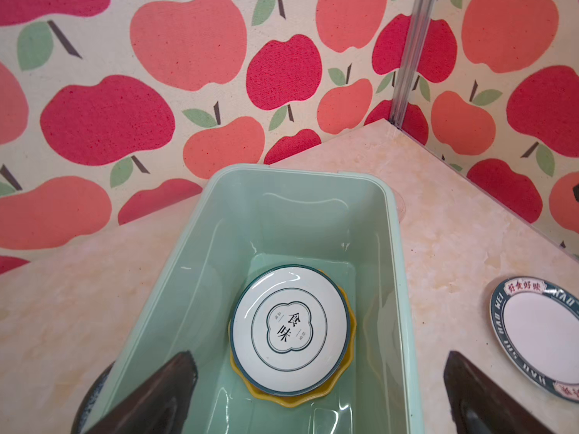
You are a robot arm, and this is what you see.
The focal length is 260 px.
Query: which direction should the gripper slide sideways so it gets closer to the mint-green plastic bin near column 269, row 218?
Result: Left.
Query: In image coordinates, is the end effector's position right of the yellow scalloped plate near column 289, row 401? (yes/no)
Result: Yes.
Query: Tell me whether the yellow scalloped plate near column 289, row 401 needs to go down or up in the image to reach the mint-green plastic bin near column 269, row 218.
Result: Up.
